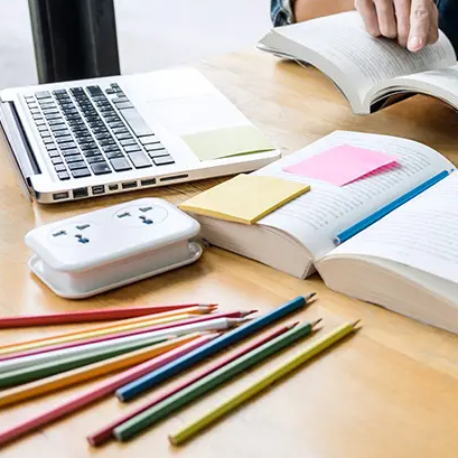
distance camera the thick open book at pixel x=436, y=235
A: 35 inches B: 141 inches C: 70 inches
A
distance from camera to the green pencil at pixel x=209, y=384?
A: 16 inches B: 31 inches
B
